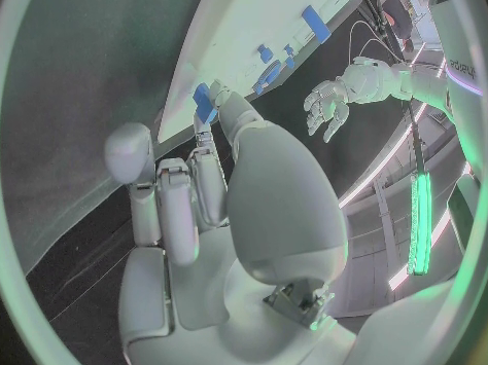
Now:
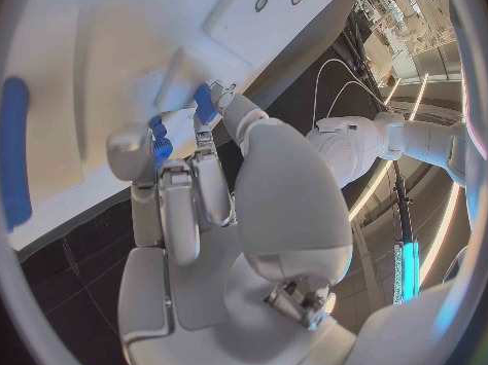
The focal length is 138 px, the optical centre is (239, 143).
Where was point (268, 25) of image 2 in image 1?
[332, 8]
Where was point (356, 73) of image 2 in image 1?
[377, 32]
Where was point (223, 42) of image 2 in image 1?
[321, 16]
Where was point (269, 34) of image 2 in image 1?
[331, 11]
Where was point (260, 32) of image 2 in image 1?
[329, 11]
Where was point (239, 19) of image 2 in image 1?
[328, 8]
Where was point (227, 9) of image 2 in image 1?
[327, 6]
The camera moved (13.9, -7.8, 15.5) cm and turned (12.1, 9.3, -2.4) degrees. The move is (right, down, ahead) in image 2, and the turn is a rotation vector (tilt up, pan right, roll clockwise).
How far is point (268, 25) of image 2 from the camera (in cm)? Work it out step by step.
In image 1: (332, 8)
Lens distortion: too large to triangulate
Depth by eye: about 11.4 cm
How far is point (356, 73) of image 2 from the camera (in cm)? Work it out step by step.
In image 1: (377, 32)
Lens distortion: too large to triangulate
Depth by eye: about 47.5 cm
